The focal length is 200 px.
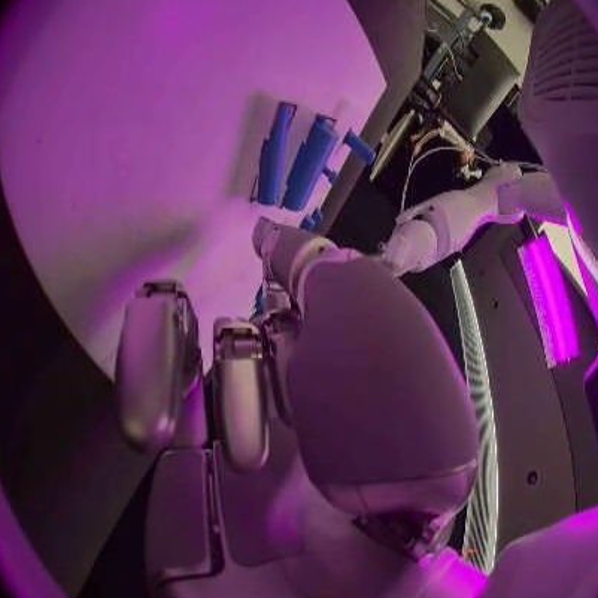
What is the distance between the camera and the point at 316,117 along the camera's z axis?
109 mm

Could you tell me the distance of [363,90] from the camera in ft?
0.573

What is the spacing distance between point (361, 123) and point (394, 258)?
0.204 meters

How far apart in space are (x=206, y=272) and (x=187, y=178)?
0.257ft

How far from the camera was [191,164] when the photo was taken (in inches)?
3.12

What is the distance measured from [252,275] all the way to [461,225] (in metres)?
0.426

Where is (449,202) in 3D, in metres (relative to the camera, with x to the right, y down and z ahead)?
(0.319, -0.168, 0.334)

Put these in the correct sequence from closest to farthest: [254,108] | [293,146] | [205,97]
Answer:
[205,97] → [254,108] → [293,146]

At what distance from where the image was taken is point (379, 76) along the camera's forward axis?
0.184m

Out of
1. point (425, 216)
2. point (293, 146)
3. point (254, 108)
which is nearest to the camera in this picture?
point (254, 108)

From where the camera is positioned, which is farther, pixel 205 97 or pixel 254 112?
pixel 254 112

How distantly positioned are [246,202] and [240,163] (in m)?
0.034

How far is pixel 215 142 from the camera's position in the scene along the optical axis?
0.272 ft

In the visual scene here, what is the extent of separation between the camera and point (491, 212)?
1.069 feet

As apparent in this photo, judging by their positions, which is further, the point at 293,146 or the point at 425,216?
the point at 425,216

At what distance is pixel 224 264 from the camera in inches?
6.83

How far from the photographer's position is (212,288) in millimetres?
178

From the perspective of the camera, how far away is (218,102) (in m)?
0.068

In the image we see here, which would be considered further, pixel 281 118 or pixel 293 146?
pixel 293 146

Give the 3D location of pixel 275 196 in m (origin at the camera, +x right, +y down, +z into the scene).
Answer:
(-0.015, -0.051, 0.117)

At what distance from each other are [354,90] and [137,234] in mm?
214

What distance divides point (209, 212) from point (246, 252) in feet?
0.291

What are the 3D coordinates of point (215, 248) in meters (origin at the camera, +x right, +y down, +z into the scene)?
(-0.063, -0.030, 0.143)
